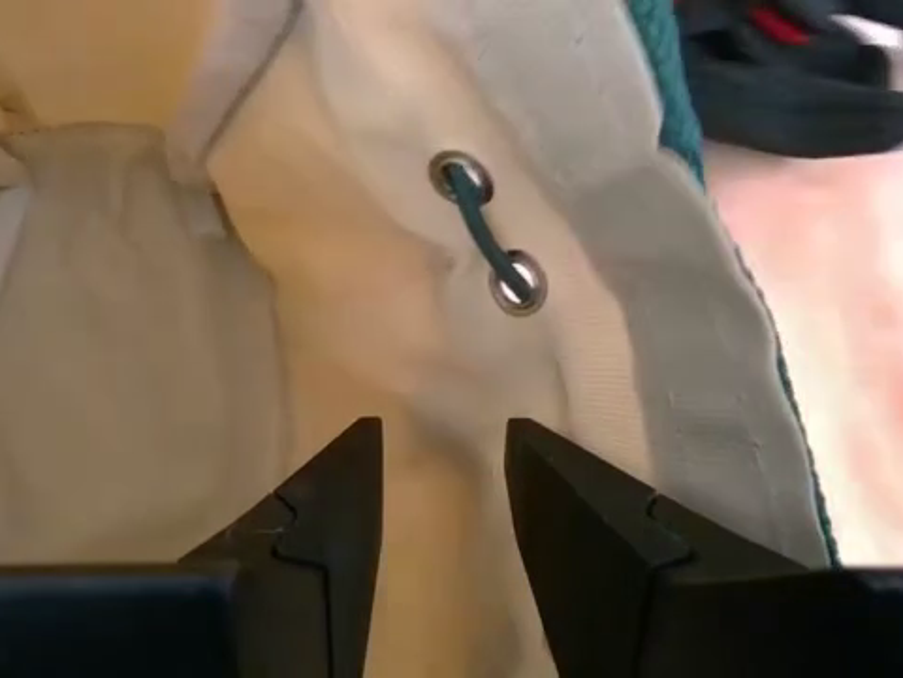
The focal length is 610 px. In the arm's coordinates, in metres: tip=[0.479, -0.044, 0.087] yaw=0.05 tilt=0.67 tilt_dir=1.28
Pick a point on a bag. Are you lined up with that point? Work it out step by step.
Bag: pixel (134, 275)
Where the gripper would land, going straight down: (351, 481)
Gap right in the picture ~ -0.071 m
Gap up in the picture ~ 0.061 m
Picture right, in the arm's axes = (cos(yaw), sin(yaw)) = (cos(0.05), sin(0.05)) = (0.999, 0.050)
Picture up, in the arm's axes = (-sin(yaw), cos(yaw)) = (-0.050, 0.999)
Move = gap right * picture right + gap up * picture up = -0.071 * (0.999, 0.050) + 0.061 * (-0.050, 0.999) = (-0.074, 0.057) m
Goal = tip + move = (0.479, -0.044) + (-0.074, 0.057) = (0.405, 0.013) m
Distance to move = sqrt((-0.074)**2 + 0.057**2) = 0.093 m
Lined up (within 0.02 m)? 0.093 >= 0.02, so no
